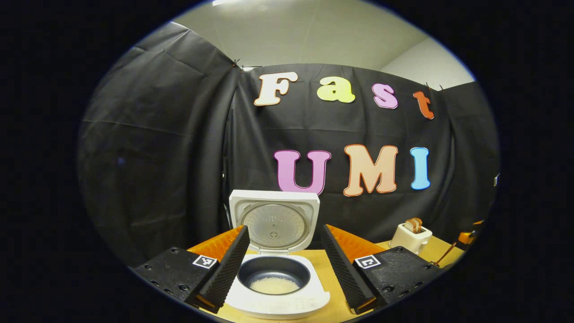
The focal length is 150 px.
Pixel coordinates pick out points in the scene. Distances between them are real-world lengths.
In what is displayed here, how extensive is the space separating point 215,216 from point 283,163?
0.485 metres

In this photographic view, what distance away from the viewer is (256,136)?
2.542ft

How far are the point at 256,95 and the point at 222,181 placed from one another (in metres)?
0.638

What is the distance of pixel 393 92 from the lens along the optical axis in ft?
2.016

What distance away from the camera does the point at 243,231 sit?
12.6 centimetres

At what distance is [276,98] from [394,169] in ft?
2.698

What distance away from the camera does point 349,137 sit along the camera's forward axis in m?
0.658

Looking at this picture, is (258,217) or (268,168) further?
(268,168)

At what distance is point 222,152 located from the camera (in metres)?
0.726

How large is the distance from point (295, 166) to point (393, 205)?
0.628 meters

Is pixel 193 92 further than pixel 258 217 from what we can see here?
Yes

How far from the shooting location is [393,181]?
2.022 ft

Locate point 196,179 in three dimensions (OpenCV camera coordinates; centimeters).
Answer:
(-41.2, 8.5, 56.6)

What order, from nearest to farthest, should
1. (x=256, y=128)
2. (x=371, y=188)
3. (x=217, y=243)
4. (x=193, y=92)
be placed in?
1. (x=217, y=243)
2. (x=193, y=92)
3. (x=371, y=188)
4. (x=256, y=128)

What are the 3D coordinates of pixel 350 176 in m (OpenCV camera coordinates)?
(0.314, 0.072, 0.648)

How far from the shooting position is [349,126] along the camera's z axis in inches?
26.07

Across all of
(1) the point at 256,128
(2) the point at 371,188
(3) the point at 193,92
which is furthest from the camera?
(1) the point at 256,128

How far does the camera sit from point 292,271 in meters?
0.331

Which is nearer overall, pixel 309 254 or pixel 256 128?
pixel 309 254

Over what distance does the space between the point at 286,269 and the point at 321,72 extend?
114.9 cm

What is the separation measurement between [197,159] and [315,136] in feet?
1.921

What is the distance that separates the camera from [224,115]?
0.724m

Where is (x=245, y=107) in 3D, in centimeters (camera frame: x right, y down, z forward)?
(-24.6, -39.0, 79.5)
